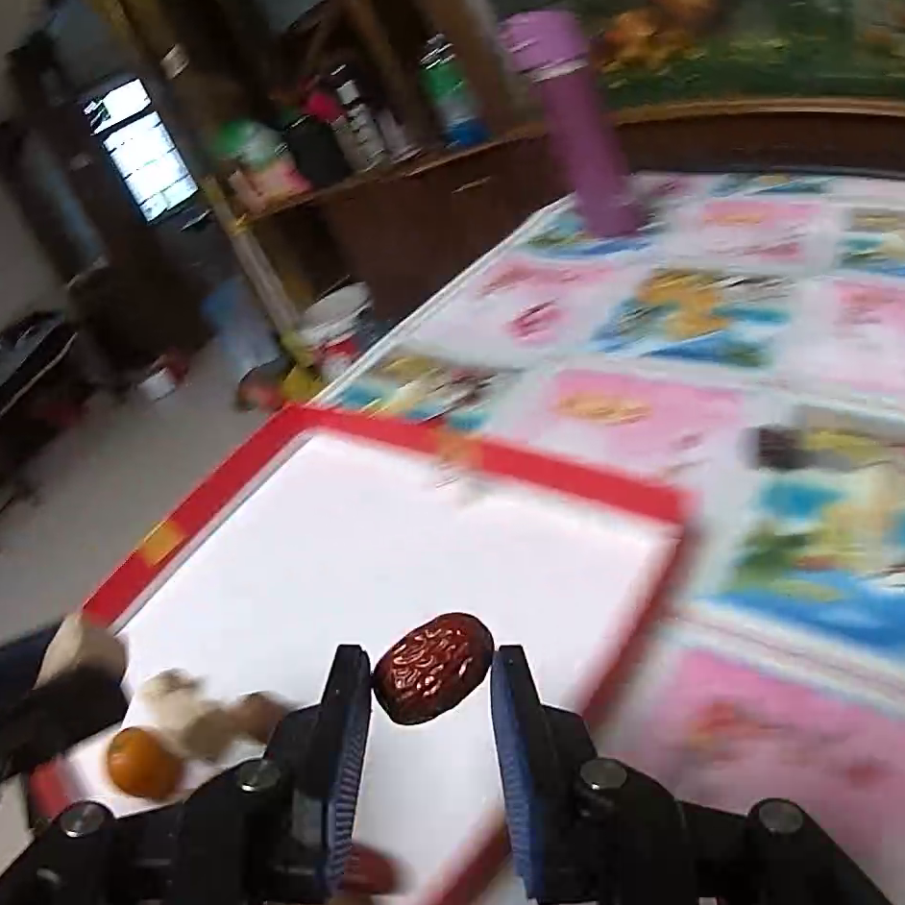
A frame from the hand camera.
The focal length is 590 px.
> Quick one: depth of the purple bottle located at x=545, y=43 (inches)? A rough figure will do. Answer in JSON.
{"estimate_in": 15}
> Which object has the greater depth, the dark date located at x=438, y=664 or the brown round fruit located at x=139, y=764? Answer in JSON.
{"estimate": "brown round fruit"}
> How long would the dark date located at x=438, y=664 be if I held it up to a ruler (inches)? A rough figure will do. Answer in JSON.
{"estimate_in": 1}
